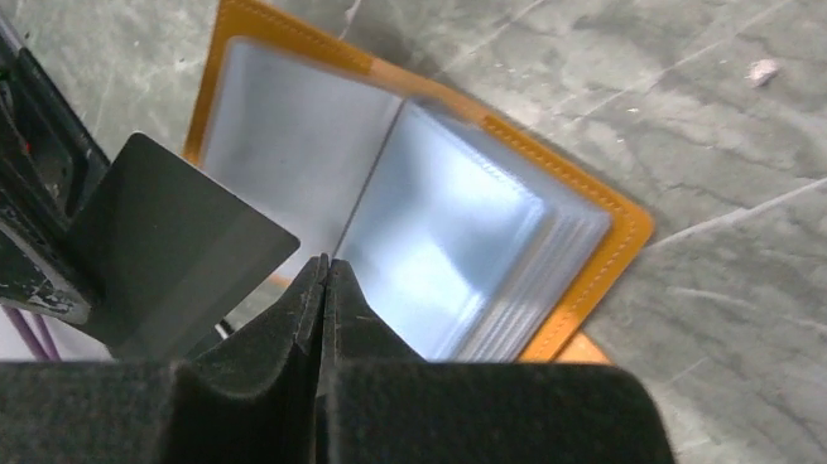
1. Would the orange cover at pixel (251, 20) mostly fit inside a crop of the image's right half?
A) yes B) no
B
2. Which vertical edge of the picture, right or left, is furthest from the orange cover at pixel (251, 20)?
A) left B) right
B
